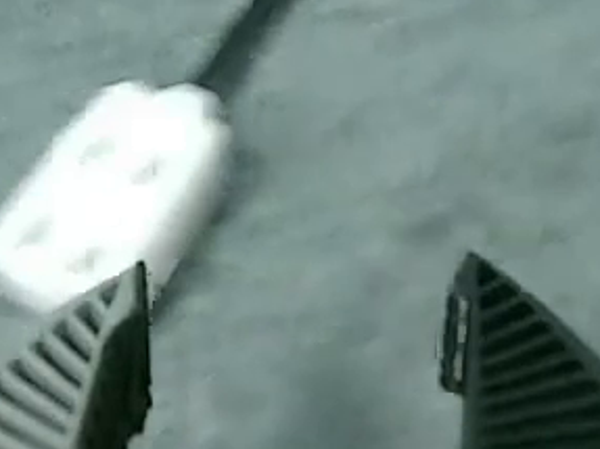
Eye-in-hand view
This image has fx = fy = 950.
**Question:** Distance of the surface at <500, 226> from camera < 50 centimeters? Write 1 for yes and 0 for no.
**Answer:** 1

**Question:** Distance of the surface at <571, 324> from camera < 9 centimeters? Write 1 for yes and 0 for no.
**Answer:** 0

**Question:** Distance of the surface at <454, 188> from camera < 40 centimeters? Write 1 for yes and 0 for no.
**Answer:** 1

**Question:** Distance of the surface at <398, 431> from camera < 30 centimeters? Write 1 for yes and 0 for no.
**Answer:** 1

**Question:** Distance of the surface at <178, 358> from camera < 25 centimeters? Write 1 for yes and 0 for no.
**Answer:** 1

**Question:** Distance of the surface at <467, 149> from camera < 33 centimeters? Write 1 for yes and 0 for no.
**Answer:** 1

